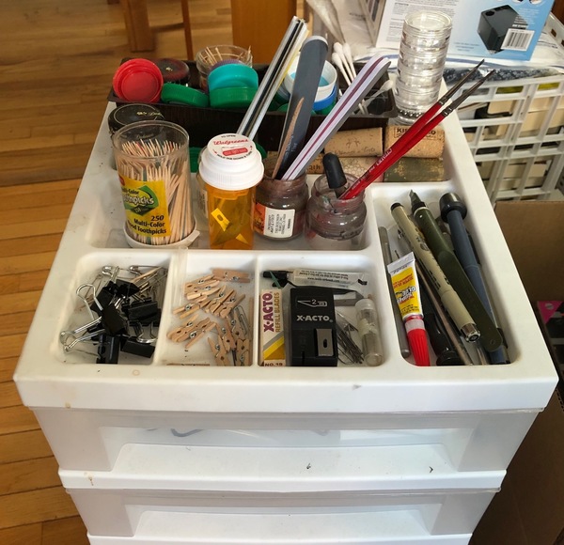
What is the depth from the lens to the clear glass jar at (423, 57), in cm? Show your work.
Edge pixels: (430, 10), (412, 117)
Actual size across the view ≈ 14.0 cm
Apparent size = √((430 − 412)² + (117 − 10)²) = 109 px
Focal length ≈ 600 px
Depth = focal length × actual size ÷ apparent size = 600 × 14.0 ÷ 109 = 77.1 cm
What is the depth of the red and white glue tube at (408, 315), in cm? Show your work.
Edge pixels: (401, 257), (418, 366)
Actual size across the view ≈ 11.2 cm
Apparent size = √((418 − 401)² + (366 − 257)²) = 110 px
Depth = focal length × actual size ÷ apparent size = 600 × 11.2 ÷ 110 = 61.1 cm
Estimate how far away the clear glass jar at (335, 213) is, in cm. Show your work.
Edge pixels: (323, 174), (323, 250)
Actual size across the view ≈ 8.4 cm
Apparent size = 250 − 174 = 76 px
Depth = focal length × actual size ÷ apparent size = 600 × 8.4 ÷ 76 = 66.3 cm
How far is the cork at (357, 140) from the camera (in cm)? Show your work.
Edge pixels: (325, 146), (383, 145)
Actual size across the view ≈ 7.0 cm
Apparent size = √((383 − 325)² + (146 − 145)²) = 58 px
Depth = focal length × actual size ÷ apparent size = 600 × 7.0 ÷ 58 = 72.4 cm
